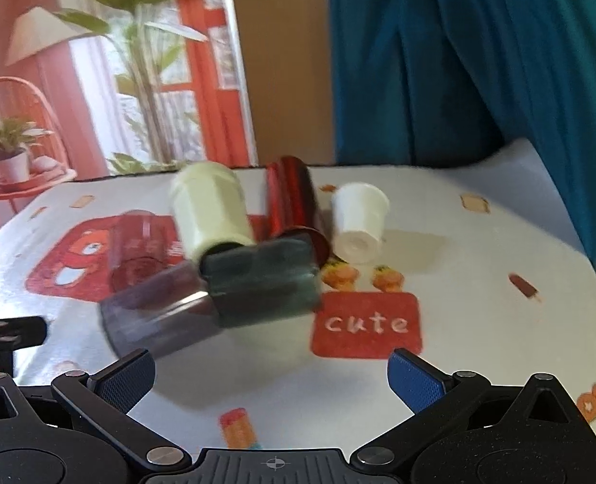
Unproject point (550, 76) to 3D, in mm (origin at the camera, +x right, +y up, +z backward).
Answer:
(256, 171, -265)

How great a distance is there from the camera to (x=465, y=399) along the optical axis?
0.244ft

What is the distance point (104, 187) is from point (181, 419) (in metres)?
0.523

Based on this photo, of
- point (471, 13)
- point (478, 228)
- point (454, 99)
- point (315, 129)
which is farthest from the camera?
point (315, 129)

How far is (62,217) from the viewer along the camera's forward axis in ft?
1.734

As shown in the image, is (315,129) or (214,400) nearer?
(214,400)

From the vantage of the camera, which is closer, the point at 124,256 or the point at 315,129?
the point at 124,256

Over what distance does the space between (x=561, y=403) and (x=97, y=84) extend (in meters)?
0.919

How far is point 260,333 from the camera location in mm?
298

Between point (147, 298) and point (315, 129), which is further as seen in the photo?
point (315, 129)

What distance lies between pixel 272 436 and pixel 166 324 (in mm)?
118

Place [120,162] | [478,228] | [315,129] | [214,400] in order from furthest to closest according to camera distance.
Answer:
[120,162] > [315,129] > [478,228] > [214,400]

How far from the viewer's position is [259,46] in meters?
0.617

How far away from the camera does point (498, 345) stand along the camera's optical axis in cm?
26.0

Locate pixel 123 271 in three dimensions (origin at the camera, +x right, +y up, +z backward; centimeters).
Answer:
(-16.3, -2.6, -30.6)

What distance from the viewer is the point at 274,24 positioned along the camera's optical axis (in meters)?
0.557

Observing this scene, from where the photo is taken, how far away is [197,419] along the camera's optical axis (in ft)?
0.767

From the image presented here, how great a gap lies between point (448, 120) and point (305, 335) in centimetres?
37.9

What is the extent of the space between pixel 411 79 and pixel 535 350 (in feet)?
1.203

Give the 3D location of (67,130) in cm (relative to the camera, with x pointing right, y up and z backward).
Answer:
(-58.3, 30.0, -74.8)

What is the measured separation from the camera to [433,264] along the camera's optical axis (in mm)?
350

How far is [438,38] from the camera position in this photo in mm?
368

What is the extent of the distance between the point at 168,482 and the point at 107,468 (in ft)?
0.038
